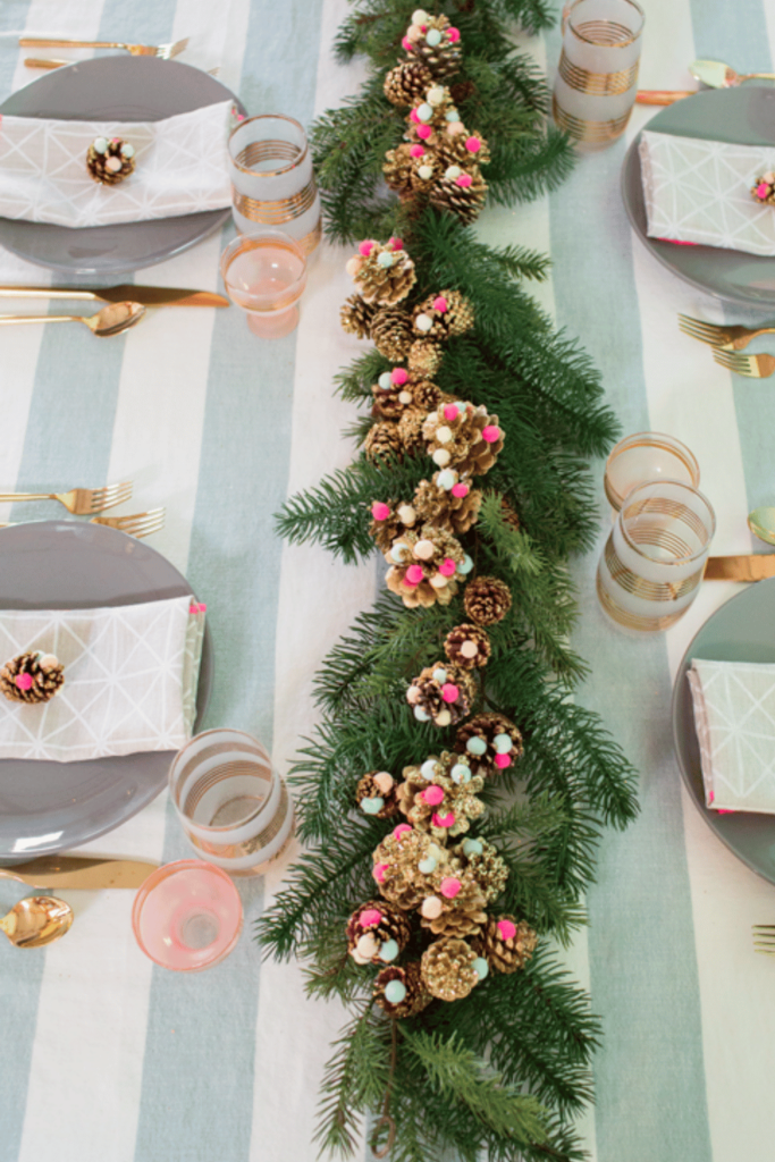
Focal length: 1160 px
the drinking glass with gold stripe at <656, 555> physical width ... 7.5 centimetres
the glass of water at <232, 801> width, estimated ... 7.6 centimetres
true distance the drinking glass with gold stripe at <656, 555> to the glass of water at <232, 801> ... 37.2 centimetres
